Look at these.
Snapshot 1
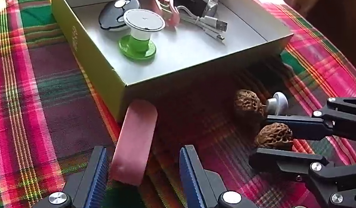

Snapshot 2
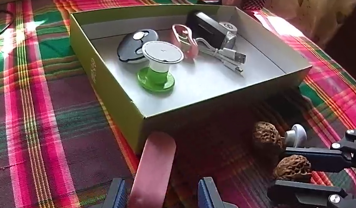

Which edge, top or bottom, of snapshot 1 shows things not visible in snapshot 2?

Bottom.

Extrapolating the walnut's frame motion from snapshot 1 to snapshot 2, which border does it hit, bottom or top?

Bottom.

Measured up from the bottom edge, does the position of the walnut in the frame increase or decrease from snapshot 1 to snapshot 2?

Decrease.

